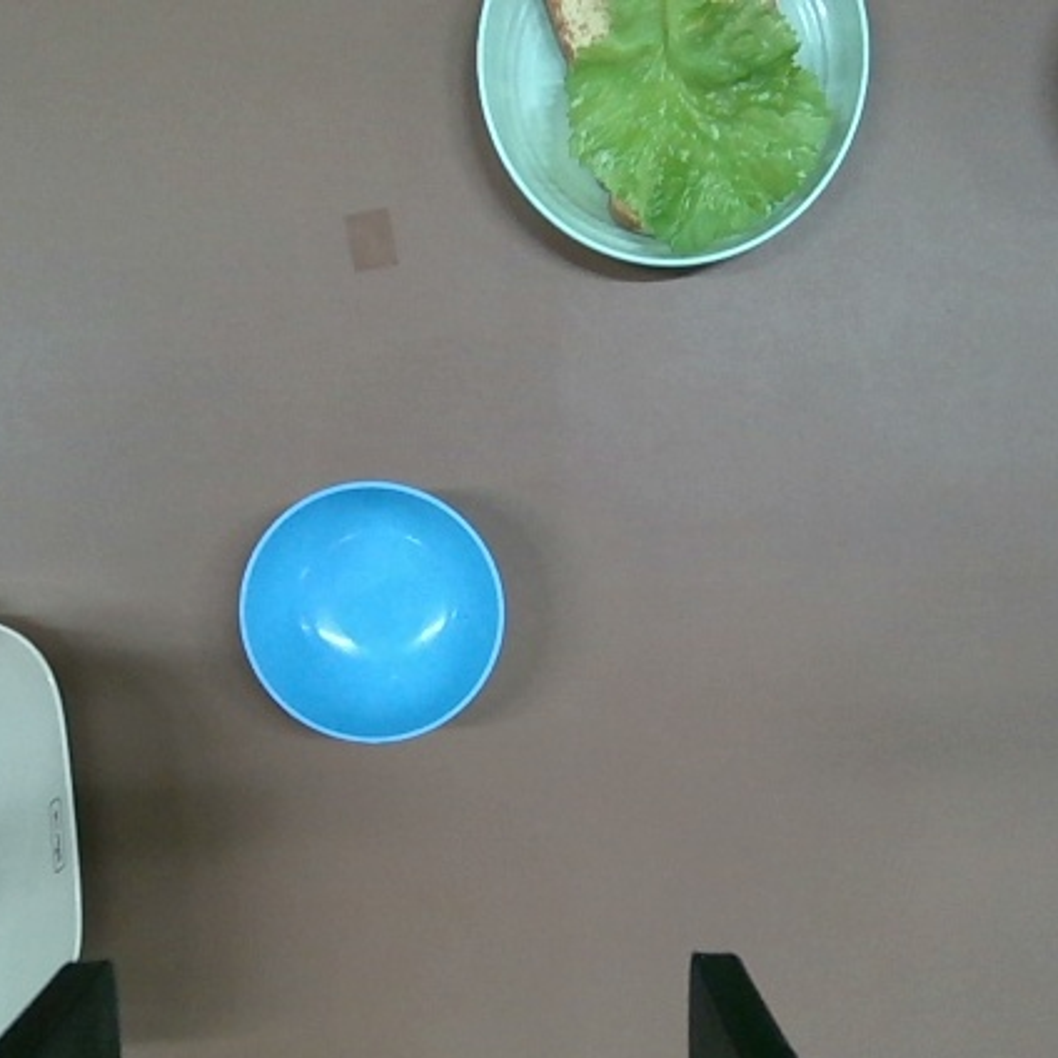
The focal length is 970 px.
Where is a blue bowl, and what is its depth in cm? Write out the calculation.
Location: (370, 592)
Opposite edges: (240, 612), (502, 612)
Apparent size = 502 − 240 = 262 px
True size ≈ 13.5 cm
Distance = focal length × true size / apparent size = 970 × 13.5 / 262 = 50.0 cm
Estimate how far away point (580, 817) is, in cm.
56.9
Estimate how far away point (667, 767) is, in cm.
56.5
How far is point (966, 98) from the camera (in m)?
0.511
